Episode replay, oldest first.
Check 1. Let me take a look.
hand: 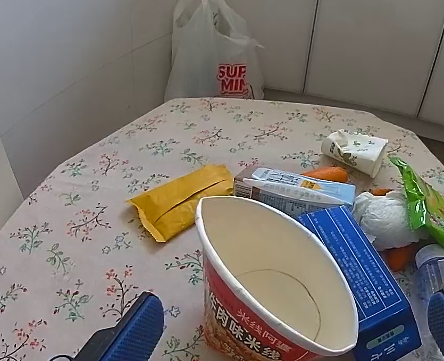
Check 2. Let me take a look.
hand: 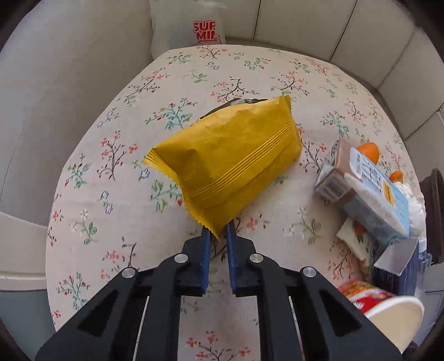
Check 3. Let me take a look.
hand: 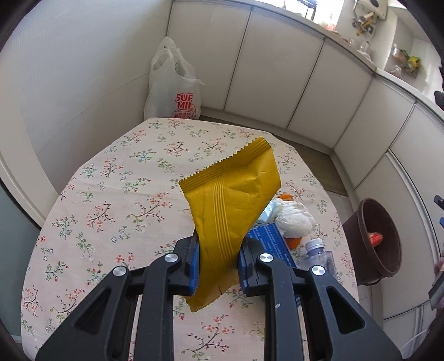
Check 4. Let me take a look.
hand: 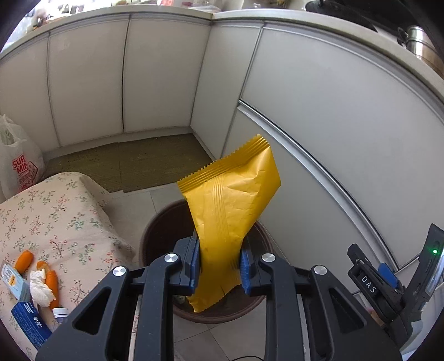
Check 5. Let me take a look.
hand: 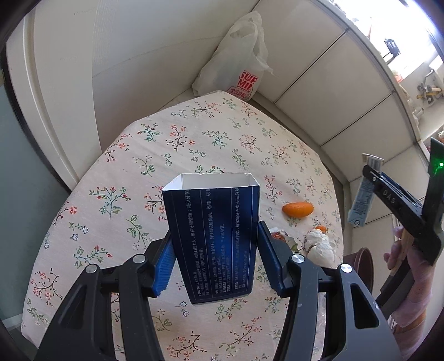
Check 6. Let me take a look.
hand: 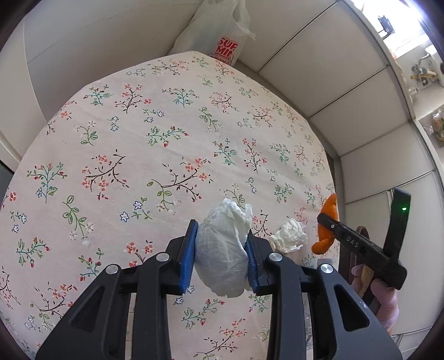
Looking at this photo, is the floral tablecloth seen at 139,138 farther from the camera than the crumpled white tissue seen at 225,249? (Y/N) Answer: Y
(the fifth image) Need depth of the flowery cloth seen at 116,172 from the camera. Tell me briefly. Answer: 210 mm or so.
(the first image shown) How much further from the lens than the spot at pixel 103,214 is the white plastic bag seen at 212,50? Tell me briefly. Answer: My estimate is 500 mm.
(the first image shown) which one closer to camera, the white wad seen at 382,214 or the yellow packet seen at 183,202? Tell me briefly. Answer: The white wad is closer.
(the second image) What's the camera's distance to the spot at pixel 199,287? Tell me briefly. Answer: It's roughly 64 mm from the lens.
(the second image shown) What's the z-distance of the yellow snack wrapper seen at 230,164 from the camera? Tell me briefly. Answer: Depth: 103 mm.
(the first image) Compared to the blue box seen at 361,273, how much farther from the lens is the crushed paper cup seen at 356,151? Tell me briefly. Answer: The crushed paper cup seen at 356,151 is 160 mm farther back.
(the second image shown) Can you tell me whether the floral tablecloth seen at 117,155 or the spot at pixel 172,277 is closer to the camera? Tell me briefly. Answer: The spot at pixel 172,277, it seems.
